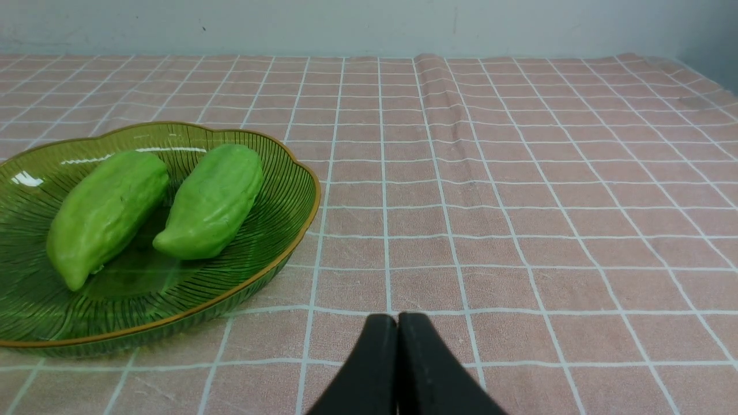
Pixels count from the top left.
Between pixel (692,165) and pixel (206,286), the one closer to the camera is pixel (206,286).
Pixel (586,304) has a depth from the camera of 0.33 m.
The estimated distance from pixel (692,165) to pixel (558,352) is 0.28 m.
The segment joining pixel (510,267) and pixel (206,286) has a length of 0.20 m.
The distance from the camera to pixel (707,154) is 0.49 m.
Pixel (510,267) has a depth from the camera of 0.35 m.
Pixel (586,304) and pixel (6,116) sit about 0.58 m from each other.
Pixel (6,116) has a depth from the camera of 0.54 m.
